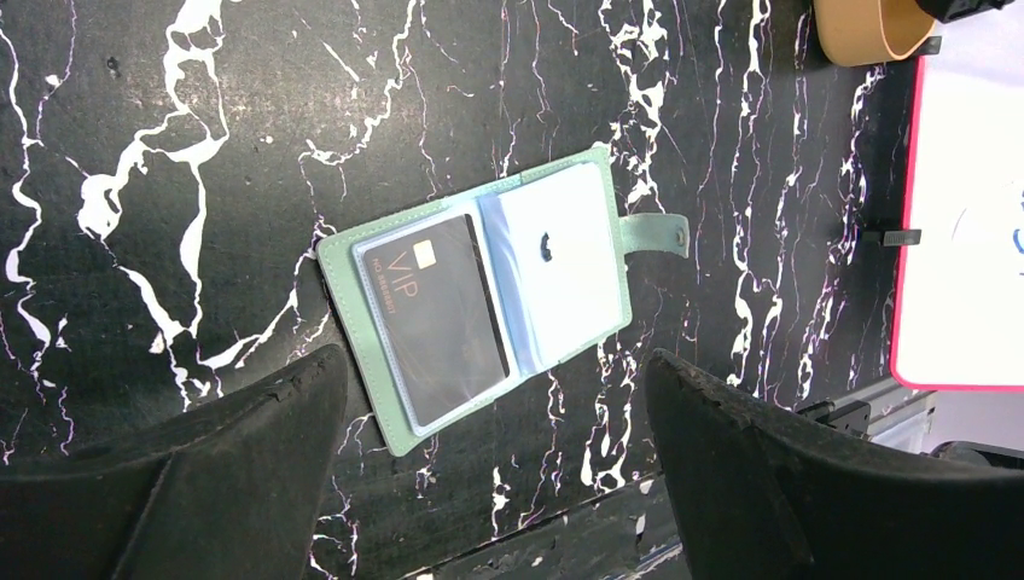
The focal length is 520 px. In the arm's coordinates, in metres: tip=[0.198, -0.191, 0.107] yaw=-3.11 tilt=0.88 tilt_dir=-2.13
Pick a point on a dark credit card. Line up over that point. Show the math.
Dark credit card: pixel (424, 266)
Where the gripper would land: (382, 306)
Error right in the image ≈ 0.020 m
Error up in the image ≈ 0.016 m
Image right, in the arm's axes = (cos(yaw), sin(yaw)) = (cos(-3.11), sin(-3.11)) = (-1.000, -0.032)
Image up, in the arm's axes = (-sin(yaw), cos(yaw)) = (0.032, -1.000)
Move = error right * image right + error up * image up = 0.020 * (-1.000, -0.032) + 0.016 * (0.032, -1.000) = (-0.019, -0.017) m
Goal = tip + move = (0.198, -0.191) + (-0.019, -0.017) = (0.179, -0.208) m
Distance to move = sqrt((-0.019)^2 + (-0.017)^2) = 0.025 m
Lined up to begin with (within 0.02 m)? 0.025 >= 0.02, so no
